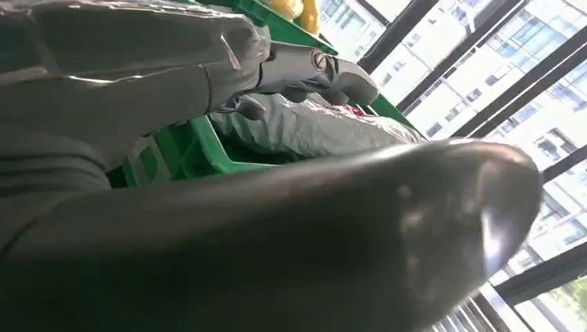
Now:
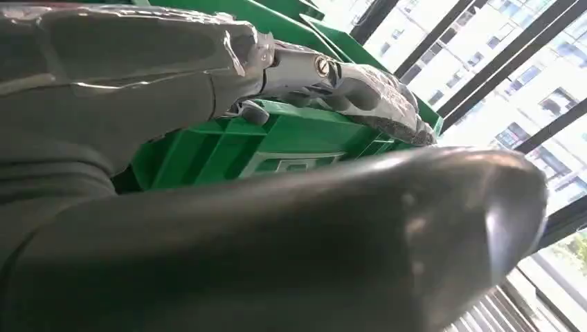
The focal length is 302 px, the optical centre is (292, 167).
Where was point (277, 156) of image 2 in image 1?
hidden
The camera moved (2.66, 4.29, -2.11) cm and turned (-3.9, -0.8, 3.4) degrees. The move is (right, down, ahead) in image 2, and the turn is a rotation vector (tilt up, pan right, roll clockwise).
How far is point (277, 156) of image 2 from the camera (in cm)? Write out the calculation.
In image 1: hidden, so can't triangulate
Estimated depth ≈ 31.6 cm
